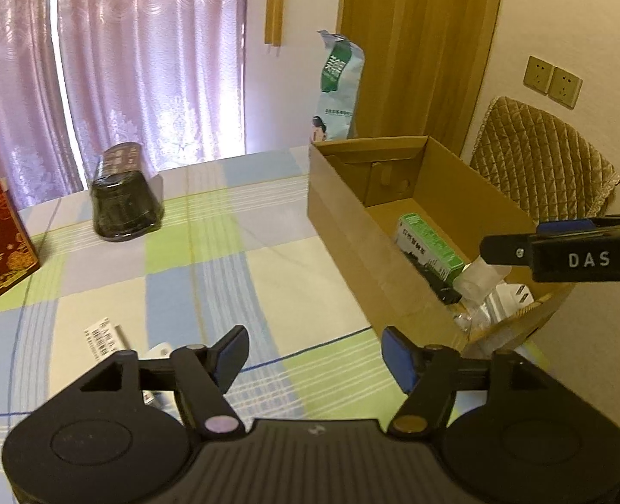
what is the distance from camera to the spot at (137,247) minus the distance to the spot at (379,278)
(a) 46.8 in
(b) 4.4 in
(c) 21.3 in
(d) 9.7 in
Answer:
b
Tell me the distance from the viewpoint to the spot at (184,65).
(a) 44.1 in
(b) 95.0 in
(c) 204.9 in
(d) 441.9 in
Answer:
a
What is the distance between the camera and the spot at (410,167)?
(a) 20.3 in
(b) 41.4 in
Answer:
a
How much more remote from the camera is the spot at (157,133) than the spot at (268,310)?
(a) 20.1 in
(b) 35.4 in
Answer:
b
Can you tell how far the spot at (539,171) is from the camera?
(a) 24.9 in
(b) 6.6 in
(c) 12.9 in
(d) 48.4 in
Answer:
a
Let me check the distance from the spot at (410,167) to the spot at (157,133).
(a) 15.9 in
(b) 9.1 in
(c) 27.6 in
(d) 48.1 in
Answer:
d
